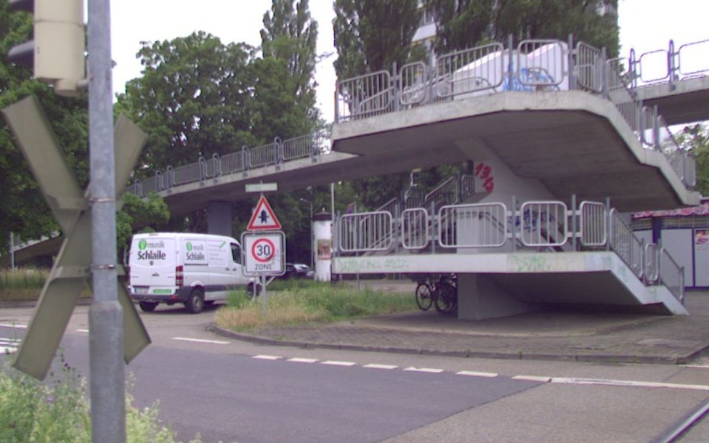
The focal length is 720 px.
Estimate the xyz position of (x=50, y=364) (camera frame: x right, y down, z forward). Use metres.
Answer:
(-4.73, 2.16, 10.80)

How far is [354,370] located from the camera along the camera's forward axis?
1010 centimetres

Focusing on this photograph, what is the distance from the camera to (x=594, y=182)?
17742mm

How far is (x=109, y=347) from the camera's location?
13.2 metres

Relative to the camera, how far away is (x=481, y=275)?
13531mm

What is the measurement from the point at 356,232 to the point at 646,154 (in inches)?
257

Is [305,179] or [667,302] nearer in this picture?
[667,302]

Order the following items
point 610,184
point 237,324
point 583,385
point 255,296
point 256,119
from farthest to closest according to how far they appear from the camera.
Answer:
point 256,119 > point 255,296 > point 610,184 > point 237,324 > point 583,385

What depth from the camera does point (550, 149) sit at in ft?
52.0

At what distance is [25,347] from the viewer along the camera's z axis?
1293 centimetres

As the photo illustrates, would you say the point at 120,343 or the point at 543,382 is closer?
the point at 543,382

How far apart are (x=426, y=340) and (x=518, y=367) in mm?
2898

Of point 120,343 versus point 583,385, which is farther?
point 120,343

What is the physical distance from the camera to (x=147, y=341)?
46.6 ft

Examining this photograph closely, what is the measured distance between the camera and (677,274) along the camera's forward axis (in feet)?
56.6

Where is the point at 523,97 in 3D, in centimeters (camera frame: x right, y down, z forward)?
(298, -213, 1340)

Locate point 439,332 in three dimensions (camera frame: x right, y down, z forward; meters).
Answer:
(1.67, 2.15, 14.53)

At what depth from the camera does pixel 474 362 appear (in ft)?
35.8

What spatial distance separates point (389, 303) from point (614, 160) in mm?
7298

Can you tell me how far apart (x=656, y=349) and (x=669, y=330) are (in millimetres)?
3072

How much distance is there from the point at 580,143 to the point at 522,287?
3233mm

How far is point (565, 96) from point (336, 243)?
601 cm

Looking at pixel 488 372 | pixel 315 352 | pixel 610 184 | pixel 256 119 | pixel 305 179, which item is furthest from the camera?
pixel 256 119
